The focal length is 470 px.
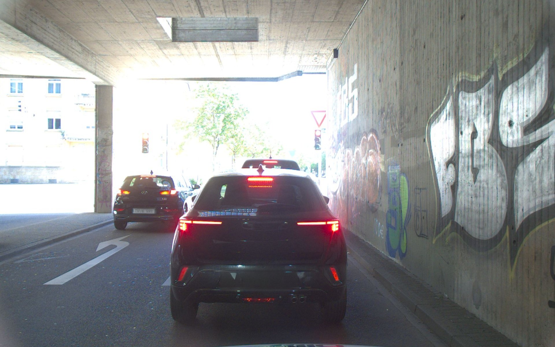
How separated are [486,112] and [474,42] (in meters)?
0.79

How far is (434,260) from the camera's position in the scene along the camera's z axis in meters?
6.03

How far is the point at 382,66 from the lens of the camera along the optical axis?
8671mm

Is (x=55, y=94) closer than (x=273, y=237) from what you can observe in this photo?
No

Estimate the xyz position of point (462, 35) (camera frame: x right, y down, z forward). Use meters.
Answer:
(2.02, -1.44, 5.22)

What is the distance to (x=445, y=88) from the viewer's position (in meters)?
5.72

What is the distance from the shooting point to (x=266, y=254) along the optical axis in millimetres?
4277

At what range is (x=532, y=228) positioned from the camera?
3.88 m

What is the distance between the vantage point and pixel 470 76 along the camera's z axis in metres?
5.02

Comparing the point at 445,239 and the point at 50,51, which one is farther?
the point at 50,51

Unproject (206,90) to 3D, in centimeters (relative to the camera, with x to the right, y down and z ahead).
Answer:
(-871, -882, 5391)

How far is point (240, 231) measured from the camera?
433 centimetres

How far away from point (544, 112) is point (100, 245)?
8304mm

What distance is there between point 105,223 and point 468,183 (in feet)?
33.8

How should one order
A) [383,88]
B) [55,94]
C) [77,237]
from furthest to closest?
[55,94]
[77,237]
[383,88]

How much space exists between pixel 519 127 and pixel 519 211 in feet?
2.28

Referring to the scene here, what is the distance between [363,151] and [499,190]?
5.95 m

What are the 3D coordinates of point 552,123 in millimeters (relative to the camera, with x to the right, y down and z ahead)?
(2098, -348, 3622)

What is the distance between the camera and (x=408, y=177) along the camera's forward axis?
716 cm

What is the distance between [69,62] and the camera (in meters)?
11.9

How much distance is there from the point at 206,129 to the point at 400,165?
48161mm

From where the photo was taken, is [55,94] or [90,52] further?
[55,94]

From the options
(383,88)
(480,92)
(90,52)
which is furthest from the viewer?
(90,52)
